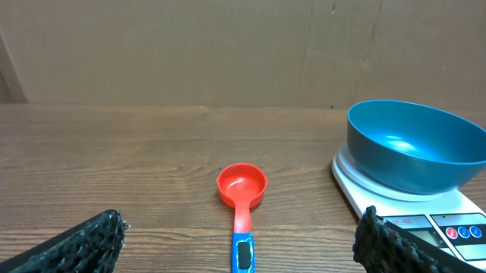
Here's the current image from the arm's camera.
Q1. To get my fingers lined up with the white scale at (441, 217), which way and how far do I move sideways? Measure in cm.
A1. Right 23.8 centimeters.

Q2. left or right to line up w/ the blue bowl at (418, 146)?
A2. Right.

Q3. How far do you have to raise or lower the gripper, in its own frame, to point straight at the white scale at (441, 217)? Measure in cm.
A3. Down 14.3 centimeters.

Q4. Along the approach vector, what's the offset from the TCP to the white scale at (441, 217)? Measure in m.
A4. Approximately 0.150 meters.

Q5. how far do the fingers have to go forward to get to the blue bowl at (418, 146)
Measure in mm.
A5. Approximately 265 millimeters.

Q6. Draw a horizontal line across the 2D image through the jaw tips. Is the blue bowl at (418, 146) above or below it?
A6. Above.

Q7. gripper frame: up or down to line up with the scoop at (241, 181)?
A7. Down.

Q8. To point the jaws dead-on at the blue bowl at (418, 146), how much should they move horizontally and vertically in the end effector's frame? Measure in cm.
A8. Right 27.1 centimeters and down 10.9 centimeters.

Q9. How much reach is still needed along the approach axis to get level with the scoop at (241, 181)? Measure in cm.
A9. Approximately 21.8 centimeters.

